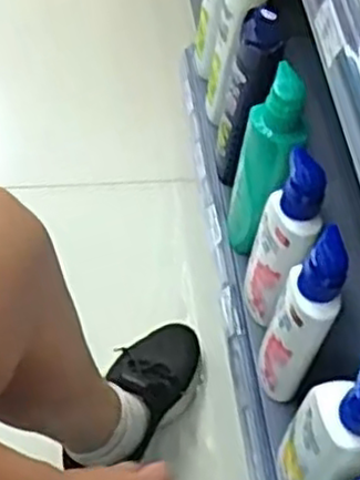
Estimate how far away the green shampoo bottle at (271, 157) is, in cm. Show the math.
Endpoints: (300, 78), (226, 229)
Actual span ≈ 17.1 cm
Span in the image = √((300 − 226)² + (229 − 78)²) = 168 px
Focal length ≈ 770 px
Depth = focal length × actual span / span in the image = 770 × 17.1 / 168 = 78.4 cm
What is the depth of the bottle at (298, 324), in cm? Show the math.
Endpoints: (340, 231), (270, 399)
Actual span ≈ 16.7 cm
Span in the image = √((340 − 270)² + (399 − 231)²) = 182 px
Depth = focal length × actual span / span in the image = 770 × 16.7 / 182 = 70.7 cm
